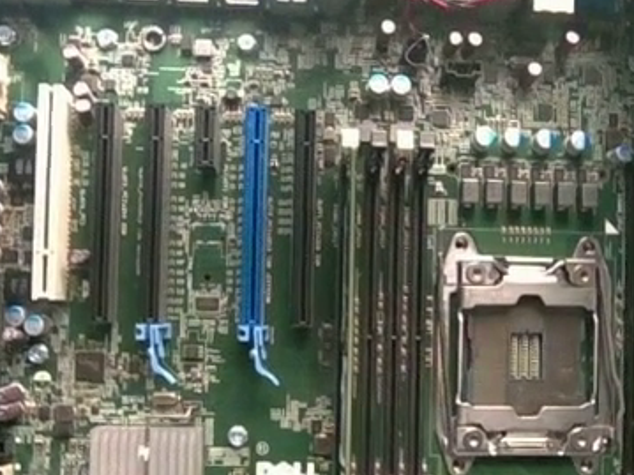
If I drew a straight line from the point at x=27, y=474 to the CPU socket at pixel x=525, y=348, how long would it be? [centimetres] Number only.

21.5

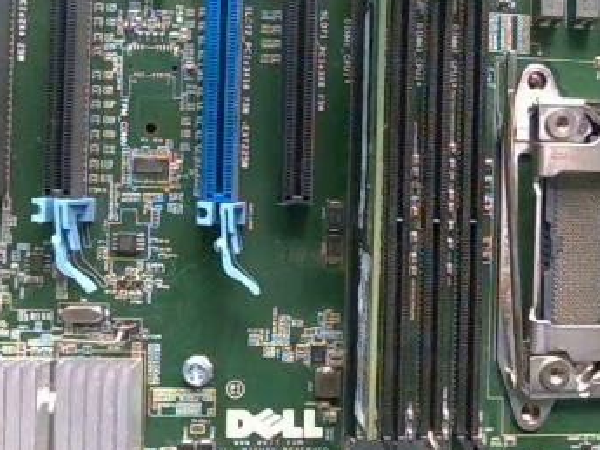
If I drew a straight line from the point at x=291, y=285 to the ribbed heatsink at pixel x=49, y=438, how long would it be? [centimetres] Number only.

7.4

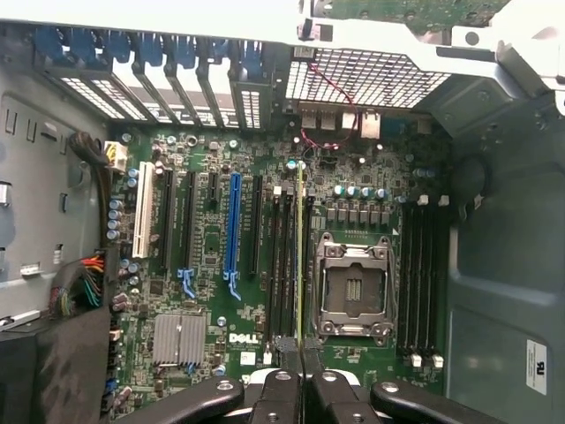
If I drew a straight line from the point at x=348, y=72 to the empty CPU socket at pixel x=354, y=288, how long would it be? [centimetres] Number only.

18.9

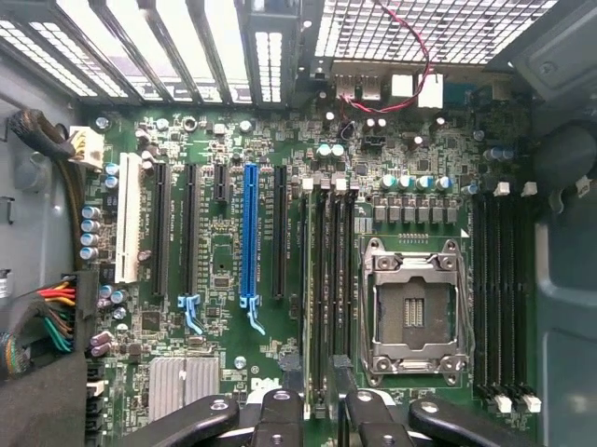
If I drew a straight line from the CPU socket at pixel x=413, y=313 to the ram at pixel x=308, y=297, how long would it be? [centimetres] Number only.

8.0

